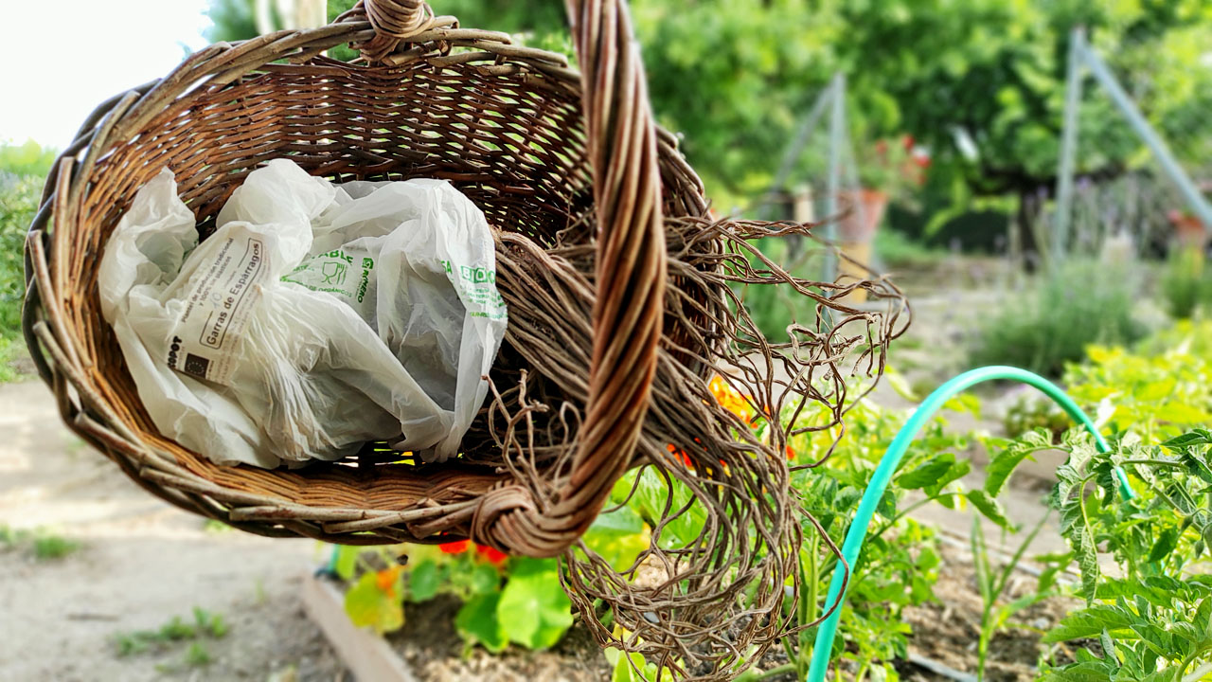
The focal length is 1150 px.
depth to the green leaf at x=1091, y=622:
34.4 inches
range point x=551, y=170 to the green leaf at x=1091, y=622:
21.7 inches
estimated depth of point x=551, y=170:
37.5 inches
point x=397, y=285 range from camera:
36.0 inches
